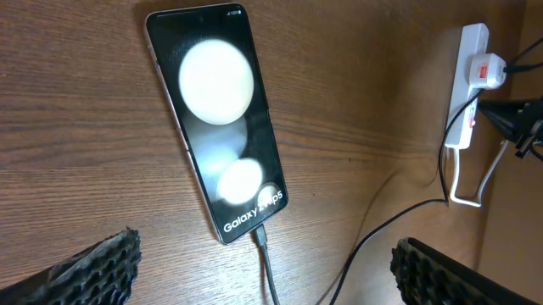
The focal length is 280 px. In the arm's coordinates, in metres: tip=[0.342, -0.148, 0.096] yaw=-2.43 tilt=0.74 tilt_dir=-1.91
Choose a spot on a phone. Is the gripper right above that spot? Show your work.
Phone: pixel (198, 36)
Where the gripper would land: (165, 188)
Error right in the picture ≈ 0.020 m
Error up in the picture ≈ 0.097 m
Picture right, in the arm's axes = (cos(yaw), sin(yaw)) = (cos(-2.43), sin(-2.43)) = (-0.757, -0.653)
Picture up, in the arm's axes = (-sin(yaw), cos(yaw)) = (0.653, -0.757)
Move = error right × picture right + error up × picture up = 0.020 × (-0.757, -0.653) + 0.097 × (0.653, -0.757) = (0.048, -0.086) m
New position = tip + move = (0.342, -0.148) + (0.048, -0.086) = (0.390, -0.234) m
Length of the move = √(0.048² + (-0.086)²) = 0.098 m
Lined up (within 0.02 m)? 0.098 ≥ 0.02, so no
